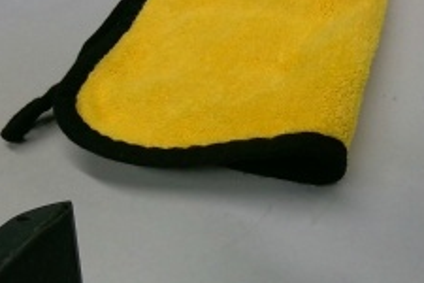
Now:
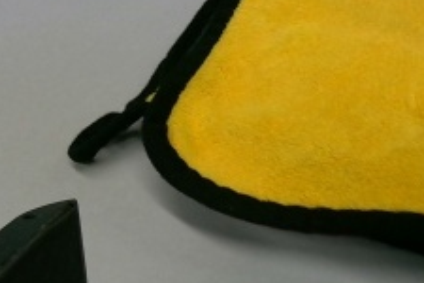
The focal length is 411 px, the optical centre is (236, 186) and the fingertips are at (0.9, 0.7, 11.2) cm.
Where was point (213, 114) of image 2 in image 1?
[116, 87]
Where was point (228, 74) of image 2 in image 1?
[134, 56]
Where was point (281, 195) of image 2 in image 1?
[164, 141]
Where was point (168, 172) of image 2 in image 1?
[73, 134]
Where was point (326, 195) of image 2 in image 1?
[199, 136]
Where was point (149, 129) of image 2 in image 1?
[59, 102]
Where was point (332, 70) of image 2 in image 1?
[219, 43]
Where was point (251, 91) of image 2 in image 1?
[151, 66]
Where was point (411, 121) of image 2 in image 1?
[277, 73]
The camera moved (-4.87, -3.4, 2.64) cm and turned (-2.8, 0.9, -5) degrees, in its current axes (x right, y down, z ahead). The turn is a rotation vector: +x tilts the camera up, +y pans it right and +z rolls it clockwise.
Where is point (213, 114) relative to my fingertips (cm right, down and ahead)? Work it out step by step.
Same point in image 1: (116, 87)
Lens distortion: small
Without the rotation = (116, 87) rotated by (2.8, -0.9, 5) degrees = (117, 54)
Shift in x = 117 - 213 = -96 px
Pixels from centre = 117 - 236 = -119 px
Depth = (focal length · move right - pixels from centre · move ahead) / shift = (411 · (-4.87) - (-119) · 2.64) / (-96) = (-2001.57 - (-314.16)) / (-96) = -1687.41 / (-96) = 17.6 cm
Right of the camera = (x - centre x) · depth / focal length = (213 - 236) · 17.6 / 411 = -1.0 cm
Down from the camera = (y - centre y) · depth / focal length = (114 - 186) · 17.6 / 411 = -3.1 cm
Offset = (right, down, depth) - fingertips = (-1.0, -3.1, 17.6) - (0.9, 0.7, 11.2) = (-1.9, -3.8, 6.4) cm
Between the fingers? no
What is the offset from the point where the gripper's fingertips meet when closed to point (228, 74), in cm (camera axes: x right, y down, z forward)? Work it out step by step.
Same point in image 1: (134, 56)
Lens distortion: small
Without the rotation = (134, 56) rotated by (2.8, -0.9, 5) degrees = (138, 24)
Shift in x = 138 - 228 = -90 px
Pixels from centre = 138 - 236 = -98 px
Depth = (focal length · move right - pixels from centre · move ahead) / shift = (411 · (-4.87) - (-98) · 2.64) / (-90) = (-2001.57 - (-258.72)) / (-90) = -1742.85 / (-90) = 19.4 cm
Right of the camera = (x - centre x) · depth / focal length = (228 - 236) · 19.4 / 411 = -0.4 cm
Down from the camera = (y - centre y) · depth / focal length = (74 - 186) · 19.4 / 411 = -5.3 cm
Offset = (right, down, depth) - fingertips = (-0.4, -5.3, 19.4) - (0.9, 0.7, 11.2) = (-1.3, -6.0, 8.2) cm
Between the fingers? no
